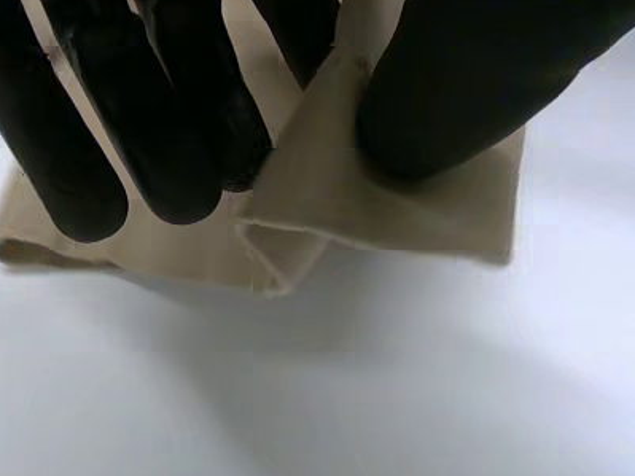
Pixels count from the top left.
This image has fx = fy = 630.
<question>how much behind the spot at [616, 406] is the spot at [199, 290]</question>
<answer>1.6 inches</answer>
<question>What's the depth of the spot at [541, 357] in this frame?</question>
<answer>9.4 inches</answer>
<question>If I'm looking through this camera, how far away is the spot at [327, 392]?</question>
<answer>9.6 inches</answer>
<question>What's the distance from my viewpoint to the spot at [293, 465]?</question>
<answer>9.1 inches</answer>
